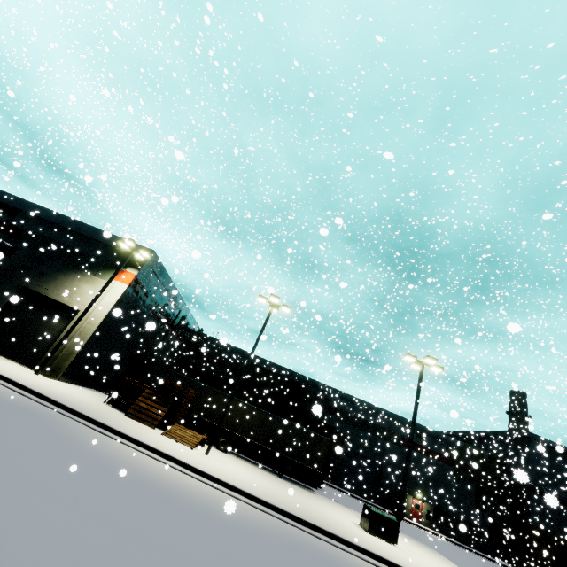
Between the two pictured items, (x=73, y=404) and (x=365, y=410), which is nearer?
(x=73, y=404)

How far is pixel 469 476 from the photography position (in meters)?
36.5

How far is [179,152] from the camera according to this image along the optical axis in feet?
15.4

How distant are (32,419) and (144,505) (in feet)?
18.5

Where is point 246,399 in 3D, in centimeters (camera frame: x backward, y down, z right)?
(-2909, 1186, -377)

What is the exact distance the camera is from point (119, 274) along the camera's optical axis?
72.5 feet

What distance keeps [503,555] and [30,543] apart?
179 feet

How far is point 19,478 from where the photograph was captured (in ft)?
17.7

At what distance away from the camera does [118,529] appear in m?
5.22

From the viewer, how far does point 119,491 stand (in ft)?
22.4

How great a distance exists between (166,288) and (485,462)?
45.6 m

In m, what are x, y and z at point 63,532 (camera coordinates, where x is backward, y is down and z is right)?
(-4.46, 3.92, -3.46)

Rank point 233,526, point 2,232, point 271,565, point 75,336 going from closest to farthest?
point 271,565 → point 233,526 → point 75,336 → point 2,232

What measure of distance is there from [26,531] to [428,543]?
97.5ft

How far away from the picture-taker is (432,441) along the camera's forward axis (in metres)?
38.3

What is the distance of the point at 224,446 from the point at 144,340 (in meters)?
13.3

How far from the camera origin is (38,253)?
22.4 meters

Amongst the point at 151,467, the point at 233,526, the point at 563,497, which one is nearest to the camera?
the point at 233,526

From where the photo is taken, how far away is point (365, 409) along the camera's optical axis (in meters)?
39.5

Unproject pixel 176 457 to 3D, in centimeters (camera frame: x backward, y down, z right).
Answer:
(-1157, 710, -436)

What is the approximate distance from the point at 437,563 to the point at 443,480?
27.6 m

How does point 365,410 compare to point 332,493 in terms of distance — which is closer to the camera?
point 332,493

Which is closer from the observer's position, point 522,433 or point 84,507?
point 84,507
